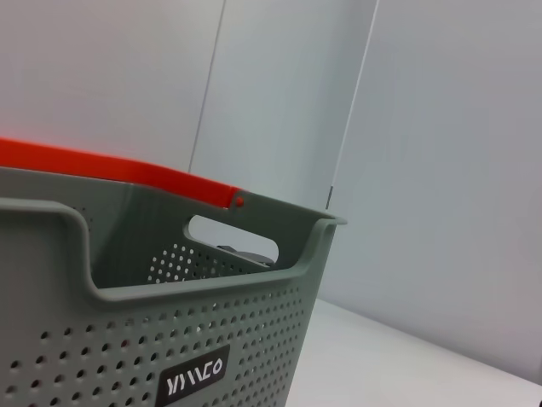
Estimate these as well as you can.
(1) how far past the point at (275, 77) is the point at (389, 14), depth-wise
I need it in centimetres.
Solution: 16.8 cm
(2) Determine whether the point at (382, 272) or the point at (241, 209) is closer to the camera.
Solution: the point at (241, 209)
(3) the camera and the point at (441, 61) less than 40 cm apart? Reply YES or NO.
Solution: NO
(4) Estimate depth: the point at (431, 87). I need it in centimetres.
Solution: 86.2 cm
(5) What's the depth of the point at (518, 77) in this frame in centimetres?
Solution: 80.1 cm
